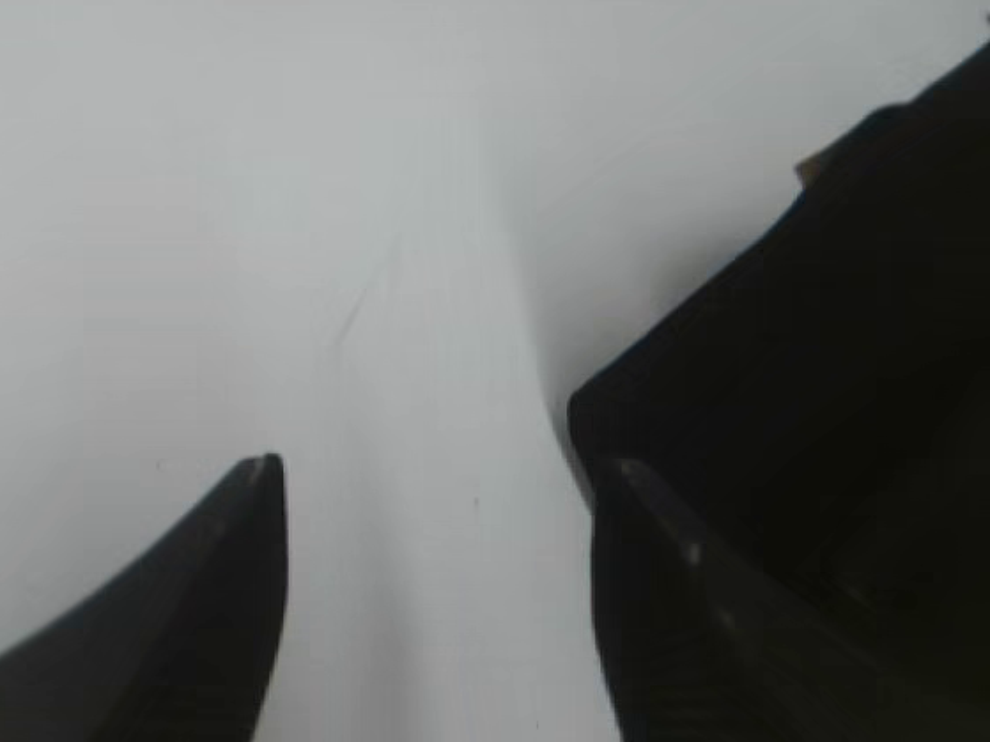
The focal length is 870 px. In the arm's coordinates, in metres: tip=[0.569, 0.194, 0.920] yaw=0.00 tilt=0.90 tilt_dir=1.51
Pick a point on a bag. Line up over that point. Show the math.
Bag: at (849, 353)
Going straight down, the gripper lands at: (390, 671)
Offset right in the picture ~ 0.083 m
Offset up in the picture ~ 0.047 m
Picture right, in the arm's axes = (cos(yaw), sin(yaw)) = (cos(0.00), sin(0.00)) = (1.000, 0.000)
Picture up, in the arm's axes = (-sin(yaw), cos(yaw)) = (0.000, 1.000)
Move = offset right * picture right + offset up * picture up = 0.083 * (1.000, 0.000) + 0.047 * (0.000, 1.000) = (0.083, 0.047) m
Target = tip + move = (0.569, 0.194) + (0.083, 0.047) = (0.652, 0.241) m
Length of the move = sqrt(0.083**2 + 0.047**2) = 0.095 m
Lined up already (within 0.02 m)? 0.095 >= 0.02, so no
